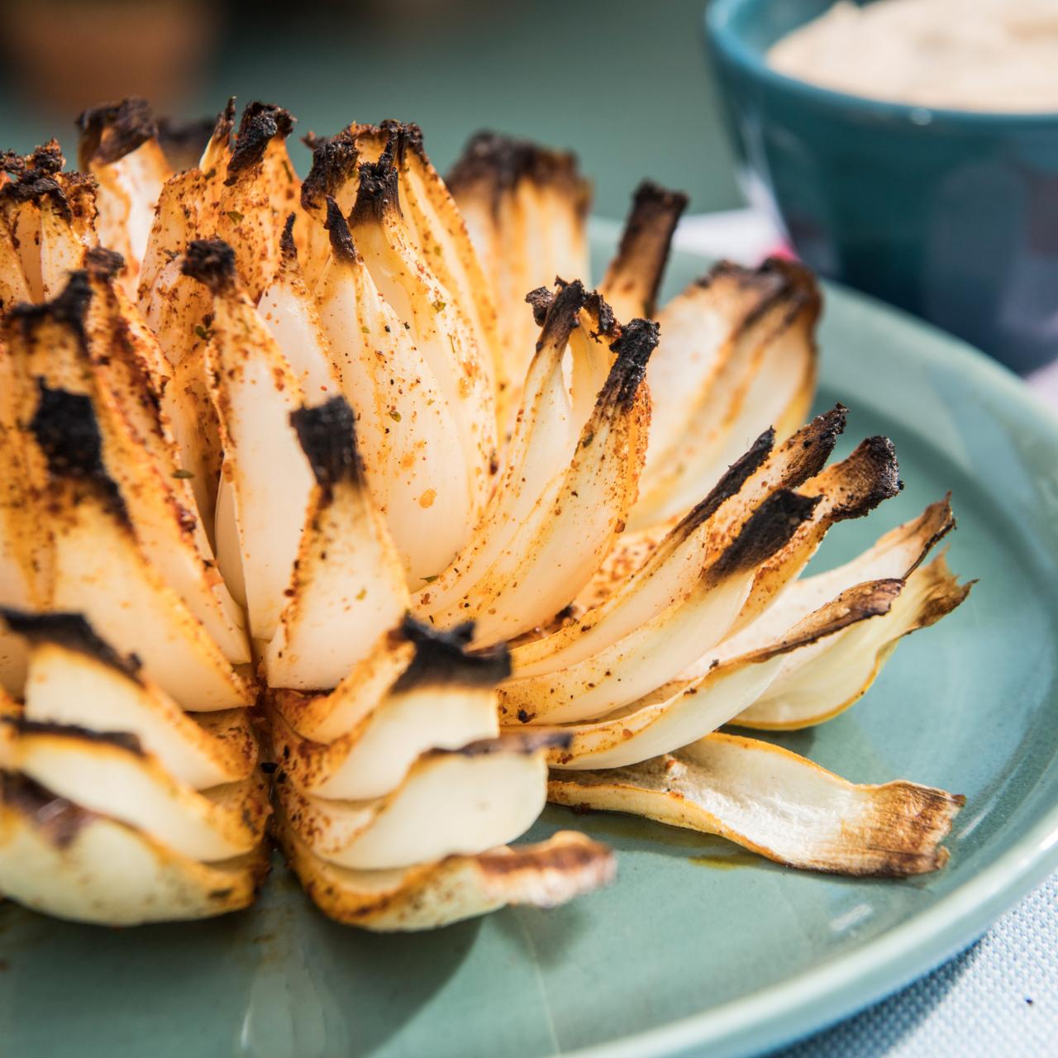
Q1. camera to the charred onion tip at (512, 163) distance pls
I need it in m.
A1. 0.336 m

